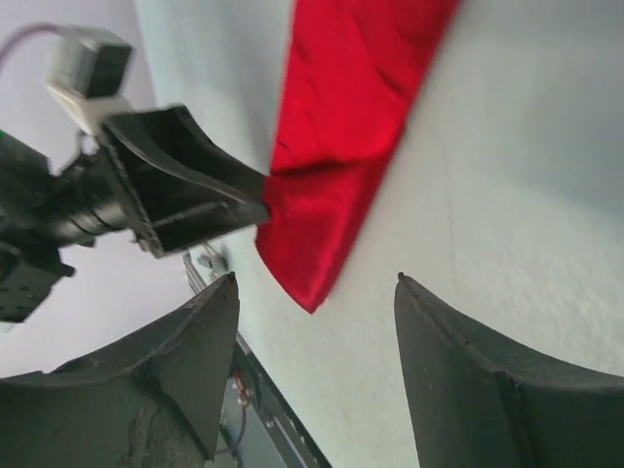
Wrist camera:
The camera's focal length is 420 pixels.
The depth of pixel (56,291) is 0.822 m.
The distance between the lens and pixel (154,391) is 0.073 m.
The depth gap between pixel (551,242) and the farther pixel (362,287) is 0.128 m.
